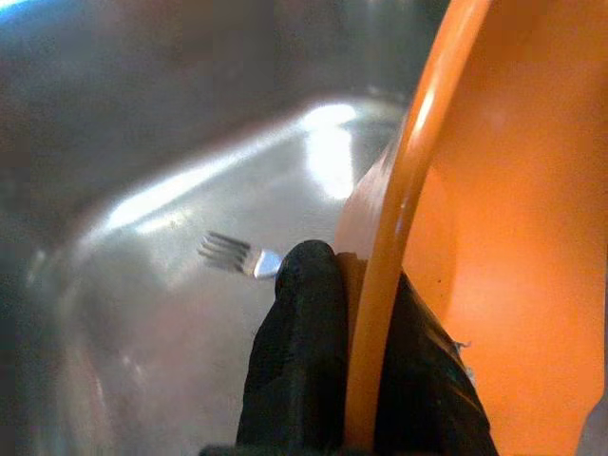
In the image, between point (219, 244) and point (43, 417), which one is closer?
point (43, 417)

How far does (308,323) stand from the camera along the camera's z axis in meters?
0.07

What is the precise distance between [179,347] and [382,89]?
236 millimetres

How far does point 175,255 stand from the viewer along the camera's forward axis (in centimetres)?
27.4

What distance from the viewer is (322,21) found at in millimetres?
268

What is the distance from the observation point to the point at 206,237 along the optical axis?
28.2cm

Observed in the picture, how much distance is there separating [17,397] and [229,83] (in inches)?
8.77

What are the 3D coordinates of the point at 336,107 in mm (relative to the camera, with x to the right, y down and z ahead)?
(23, -97, 310)

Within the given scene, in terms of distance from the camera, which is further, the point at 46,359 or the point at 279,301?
the point at 46,359

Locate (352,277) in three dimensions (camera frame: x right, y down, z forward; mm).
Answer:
(9, 9, 73)

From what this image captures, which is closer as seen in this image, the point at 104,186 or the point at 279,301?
the point at 279,301

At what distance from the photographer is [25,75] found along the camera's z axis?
21.2 centimetres

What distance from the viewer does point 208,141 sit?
28.9 cm

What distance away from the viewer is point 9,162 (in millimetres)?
218

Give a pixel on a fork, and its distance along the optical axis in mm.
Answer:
[233,255], 274 mm

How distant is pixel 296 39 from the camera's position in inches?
10.75

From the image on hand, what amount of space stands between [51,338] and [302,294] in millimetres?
220

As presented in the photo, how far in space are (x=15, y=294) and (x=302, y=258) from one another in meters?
0.22
